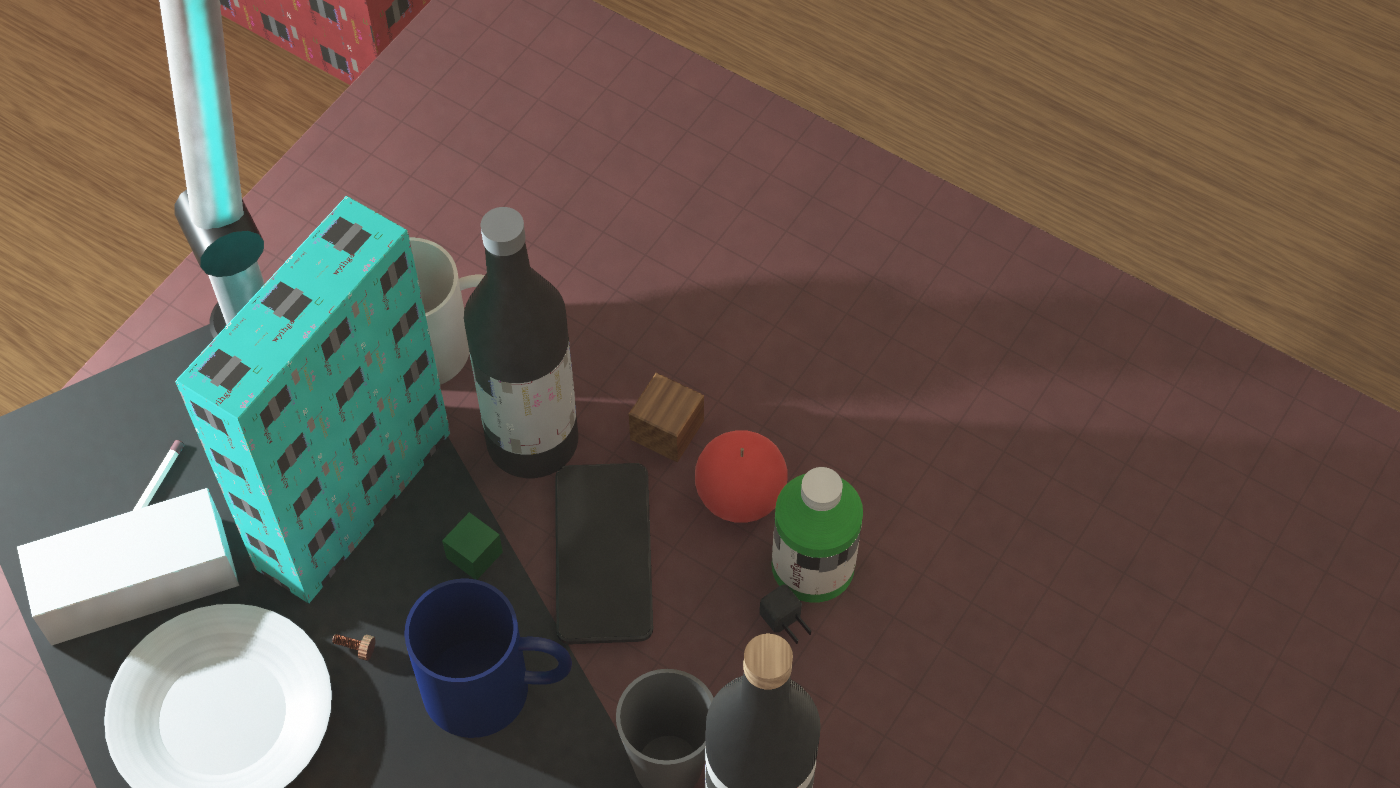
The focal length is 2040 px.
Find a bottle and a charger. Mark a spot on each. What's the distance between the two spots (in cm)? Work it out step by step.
Bottle: at (520, 356), depth ≈ 149.8 cm
Charger: at (782, 610), depth ≈ 156.7 cm
Difference in the image plane ≈ 27.5 cm
Depth difference = 156.7 - 149.8 = 6.9 cm
Distance = √(difference in the image plane² + depth difference²) = √(27.5² + 6.9²) = 28.4 cm
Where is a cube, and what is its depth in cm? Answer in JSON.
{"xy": [472, 546], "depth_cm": 159.1}
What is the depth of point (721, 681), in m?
1.568
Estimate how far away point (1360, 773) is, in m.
1.531
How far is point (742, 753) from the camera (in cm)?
132.3
